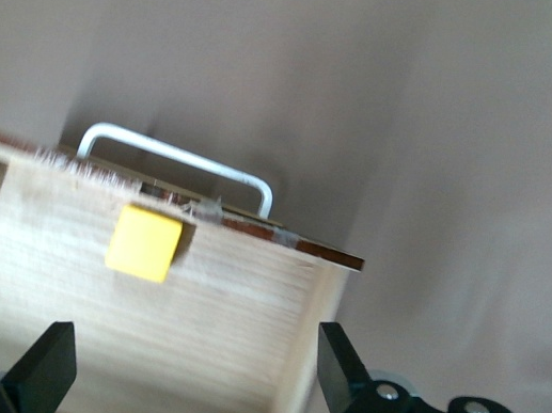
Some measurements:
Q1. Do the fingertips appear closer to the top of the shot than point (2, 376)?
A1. Yes.

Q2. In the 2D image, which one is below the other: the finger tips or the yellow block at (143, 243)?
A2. The finger tips.

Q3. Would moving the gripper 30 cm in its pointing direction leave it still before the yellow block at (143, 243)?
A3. No.

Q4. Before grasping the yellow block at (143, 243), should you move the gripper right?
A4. No.

